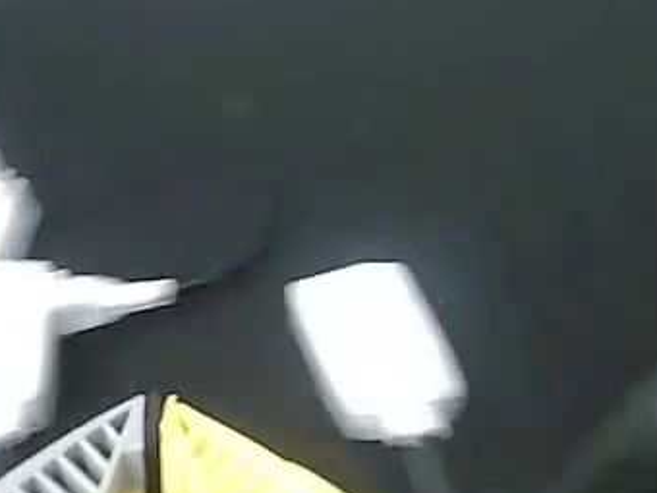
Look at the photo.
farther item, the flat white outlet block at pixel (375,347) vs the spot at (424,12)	spot at (424,12)
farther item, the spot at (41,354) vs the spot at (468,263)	spot at (468,263)
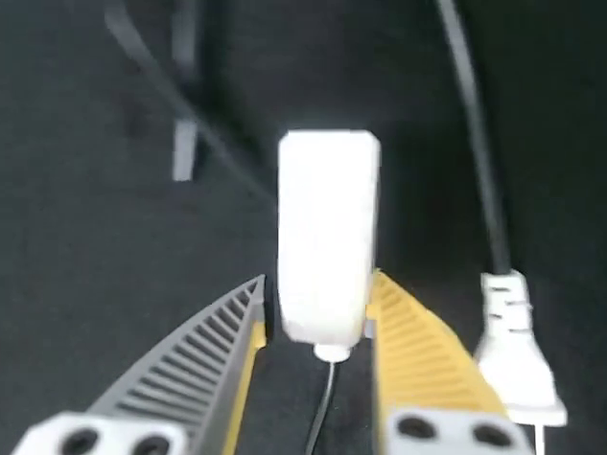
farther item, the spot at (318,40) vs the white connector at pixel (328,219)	spot at (318,40)
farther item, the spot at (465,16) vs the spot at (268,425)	spot at (268,425)
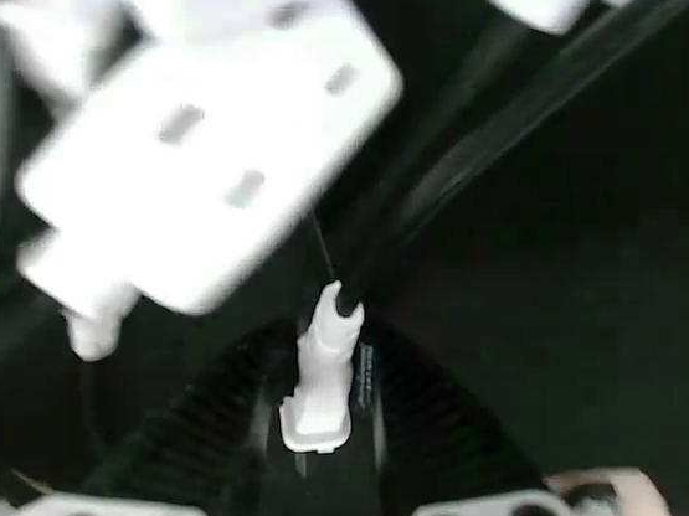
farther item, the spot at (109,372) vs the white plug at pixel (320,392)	spot at (109,372)
